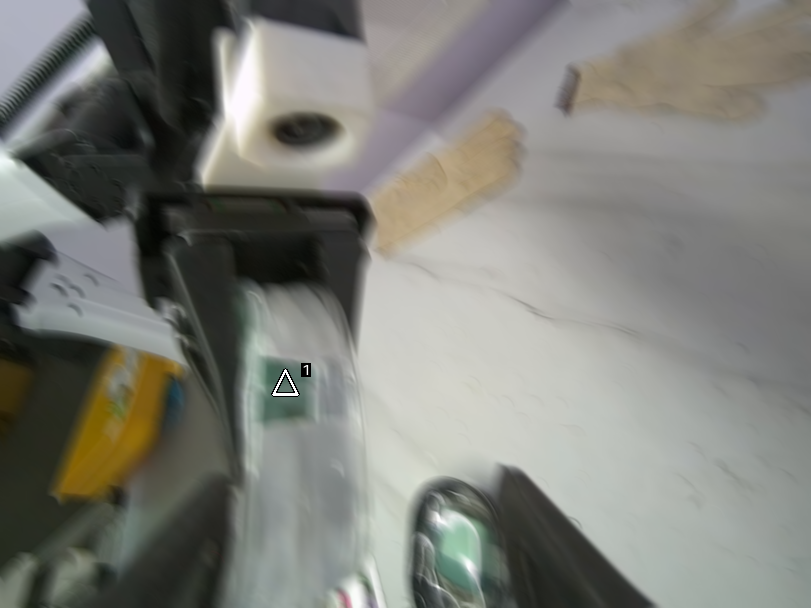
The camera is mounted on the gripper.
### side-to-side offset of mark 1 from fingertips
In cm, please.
Left: 2.4 centimeters.

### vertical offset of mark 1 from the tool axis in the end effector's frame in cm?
Up: 0.9 centimeters.

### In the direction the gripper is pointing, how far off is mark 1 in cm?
2.8 centimeters.

